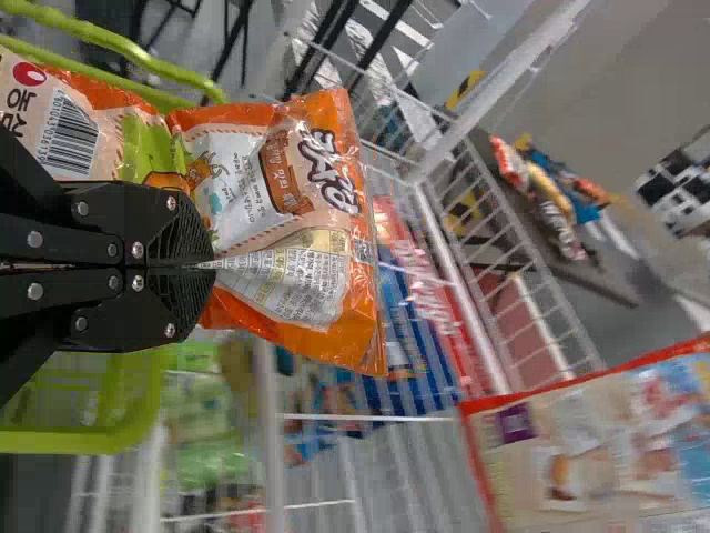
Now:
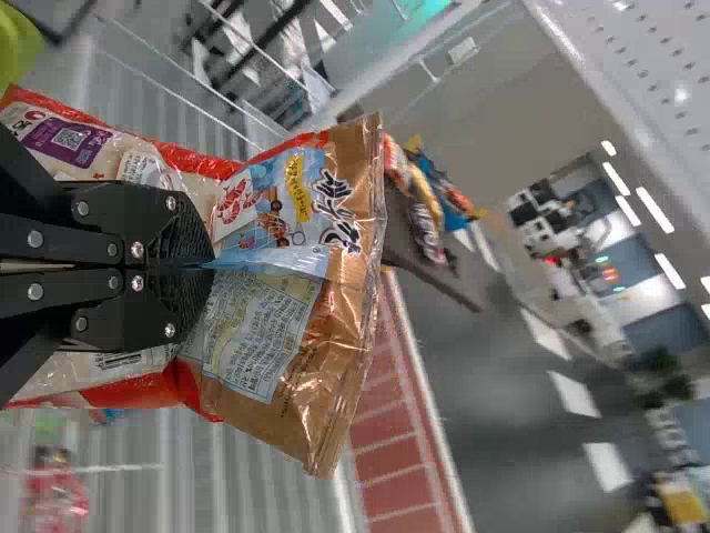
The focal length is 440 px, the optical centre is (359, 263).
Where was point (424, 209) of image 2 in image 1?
[552, 206]
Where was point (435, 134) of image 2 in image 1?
[544, 126]
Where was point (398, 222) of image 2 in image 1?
[524, 223]
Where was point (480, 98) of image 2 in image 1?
[589, 76]
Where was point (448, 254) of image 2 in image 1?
[587, 249]
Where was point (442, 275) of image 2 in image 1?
[585, 273]
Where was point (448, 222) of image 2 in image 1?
[580, 214]
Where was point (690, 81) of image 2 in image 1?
out of view
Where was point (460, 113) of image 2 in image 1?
[569, 98]
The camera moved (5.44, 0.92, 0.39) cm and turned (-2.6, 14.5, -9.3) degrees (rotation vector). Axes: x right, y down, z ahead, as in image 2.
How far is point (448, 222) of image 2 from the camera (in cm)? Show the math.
Same point in image 1: (580, 214)
Lens distortion: small
Corrected for the turn = (580, 214) rotated by (2.6, -14.5, 9.3) degrees = (461, 224)
Parallax in x = 461 - 448 = 13 px
Pixels from centre = 461 - 359 = 102 px
Depth = (focal length * move right - pixels from centre * move ahead) / parallax = (440 * 5.44 - 102 * 0.39) / 13 = (2393.6 - 39.78) / 13 = 2353.82 / 13 = 181.1 cm
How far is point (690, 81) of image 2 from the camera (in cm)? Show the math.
Same point in image 1: out of view, so can't triangulate
Estimated depth: about 31.1 cm
